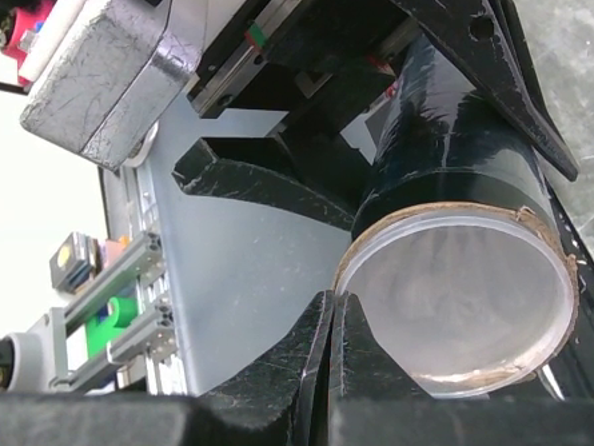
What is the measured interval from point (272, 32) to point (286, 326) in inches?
17.96

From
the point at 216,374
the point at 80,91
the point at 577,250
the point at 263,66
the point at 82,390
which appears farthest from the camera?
the point at 82,390

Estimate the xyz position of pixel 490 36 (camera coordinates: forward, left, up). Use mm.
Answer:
(160, -61, 58)

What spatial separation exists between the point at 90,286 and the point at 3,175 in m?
1.917

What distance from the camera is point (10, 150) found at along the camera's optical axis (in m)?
2.558

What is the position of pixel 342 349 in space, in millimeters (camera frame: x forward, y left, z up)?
(98, -9, -24)

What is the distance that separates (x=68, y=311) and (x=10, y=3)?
0.730m

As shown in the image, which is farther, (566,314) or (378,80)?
(378,80)

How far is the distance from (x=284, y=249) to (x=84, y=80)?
0.494 m

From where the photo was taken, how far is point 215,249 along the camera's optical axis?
700 millimetres

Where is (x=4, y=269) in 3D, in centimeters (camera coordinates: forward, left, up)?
(233.2, 122.0, -19.6)

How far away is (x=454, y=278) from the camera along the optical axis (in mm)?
149

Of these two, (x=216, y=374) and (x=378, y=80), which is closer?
(x=378, y=80)

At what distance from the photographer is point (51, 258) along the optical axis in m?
2.450

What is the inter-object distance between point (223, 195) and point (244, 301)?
45.8 centimetres

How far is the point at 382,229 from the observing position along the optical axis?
0.456ft

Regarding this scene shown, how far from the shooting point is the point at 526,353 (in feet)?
0.478

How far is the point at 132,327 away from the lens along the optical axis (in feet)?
2.489

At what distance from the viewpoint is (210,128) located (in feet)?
2.503

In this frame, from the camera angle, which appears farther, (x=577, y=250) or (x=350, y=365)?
(x=577, y=250)

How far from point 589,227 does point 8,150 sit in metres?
2.683

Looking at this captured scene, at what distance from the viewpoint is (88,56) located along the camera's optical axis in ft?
0.365

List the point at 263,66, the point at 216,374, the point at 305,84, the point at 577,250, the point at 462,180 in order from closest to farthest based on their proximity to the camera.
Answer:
the point at 462,180 < the point at 263,66 < the point at 305,84 < the point at 577,250 < the point at 216,374
